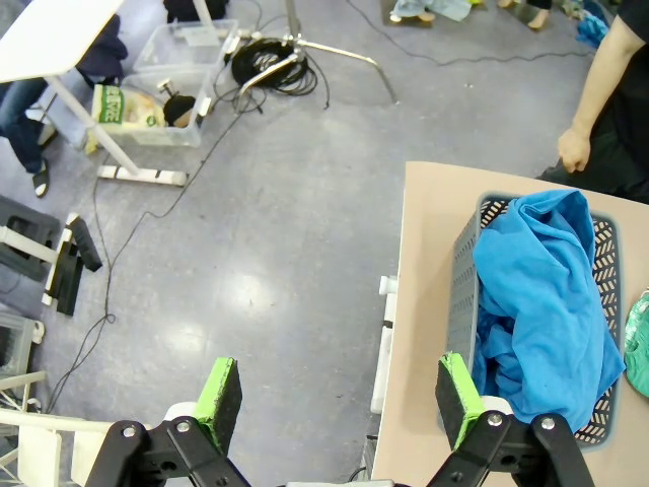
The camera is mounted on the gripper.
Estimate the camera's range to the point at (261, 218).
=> 57.7 inches
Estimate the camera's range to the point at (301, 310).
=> 53.3 inches
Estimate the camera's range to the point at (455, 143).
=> 60.2 inches
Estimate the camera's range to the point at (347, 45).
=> 68.1 inches
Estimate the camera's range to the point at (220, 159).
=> 61.4 inches
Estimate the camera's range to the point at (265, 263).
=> 55.6 inches
